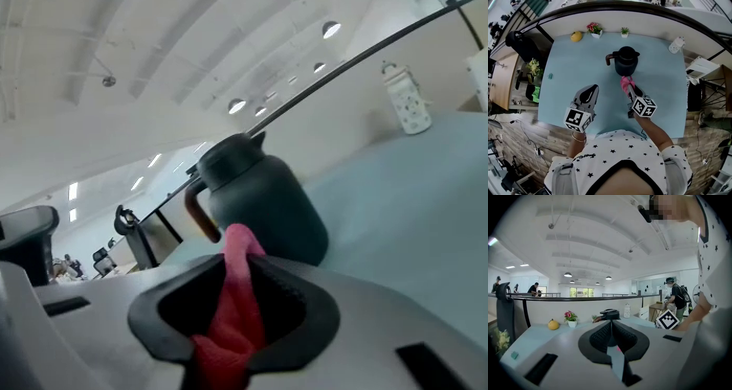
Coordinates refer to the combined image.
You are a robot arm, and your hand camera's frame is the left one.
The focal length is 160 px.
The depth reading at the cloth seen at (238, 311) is 9 cm.
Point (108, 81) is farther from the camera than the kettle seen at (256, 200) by 113 cm.
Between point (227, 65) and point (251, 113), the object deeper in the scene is point (251, 113).
